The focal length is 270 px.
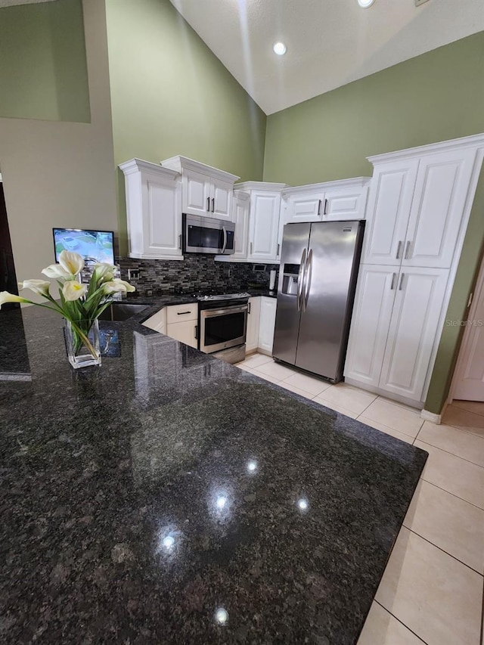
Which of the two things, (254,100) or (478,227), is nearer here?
(478,227)

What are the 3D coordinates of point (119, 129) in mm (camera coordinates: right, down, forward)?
(-1226, -1936, 2703)

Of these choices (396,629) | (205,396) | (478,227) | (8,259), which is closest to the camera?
(205,396)

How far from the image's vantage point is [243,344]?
3.68 m

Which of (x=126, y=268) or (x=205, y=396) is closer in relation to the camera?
(x=205, y=396)

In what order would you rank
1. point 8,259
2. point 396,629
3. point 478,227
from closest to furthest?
point 396,629 → point 478,227 → point 8,259

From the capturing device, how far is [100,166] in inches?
109

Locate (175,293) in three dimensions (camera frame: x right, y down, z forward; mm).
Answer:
(-860, -379, 3461)

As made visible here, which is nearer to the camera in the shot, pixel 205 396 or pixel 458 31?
pixel 205 396

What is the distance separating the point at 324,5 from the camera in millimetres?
2557

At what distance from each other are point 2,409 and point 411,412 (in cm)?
311

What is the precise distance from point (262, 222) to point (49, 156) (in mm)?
2442

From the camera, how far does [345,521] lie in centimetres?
51

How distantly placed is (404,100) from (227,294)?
288cm

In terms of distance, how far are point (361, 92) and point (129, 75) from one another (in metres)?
2.60

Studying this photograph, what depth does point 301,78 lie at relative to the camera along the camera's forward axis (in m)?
3.39

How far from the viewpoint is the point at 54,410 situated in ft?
2.63

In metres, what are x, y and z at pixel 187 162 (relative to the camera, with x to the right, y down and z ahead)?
(-0.59, -1.73, 2.91)

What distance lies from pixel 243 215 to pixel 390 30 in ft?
7.45

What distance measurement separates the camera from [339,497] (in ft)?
1.82

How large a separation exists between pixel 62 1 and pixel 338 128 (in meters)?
3.09

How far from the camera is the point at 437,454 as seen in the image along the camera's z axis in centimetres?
212

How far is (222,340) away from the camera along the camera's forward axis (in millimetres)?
3377
